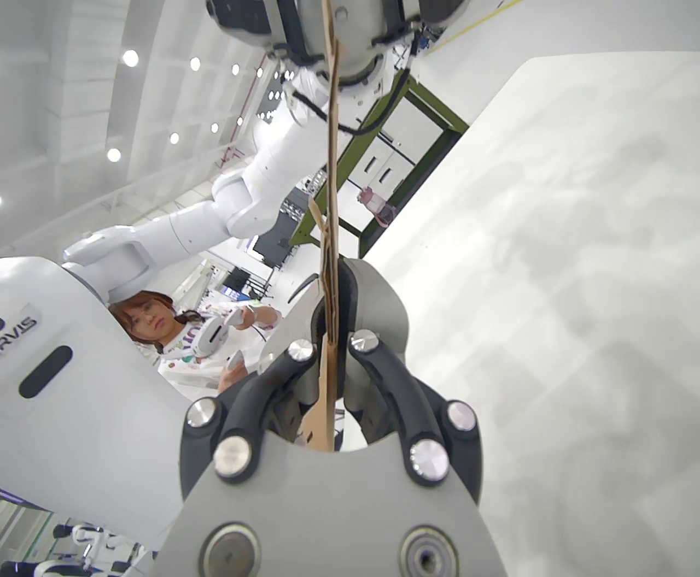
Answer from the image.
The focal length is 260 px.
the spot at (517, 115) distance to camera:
39.1 cm.
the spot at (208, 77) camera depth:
526.2 cm.
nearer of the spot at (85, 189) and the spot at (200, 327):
The spot at (200, 327).
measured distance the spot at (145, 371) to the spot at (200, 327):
55.5 cm.
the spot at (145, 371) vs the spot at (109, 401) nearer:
The spot at (109, 401).
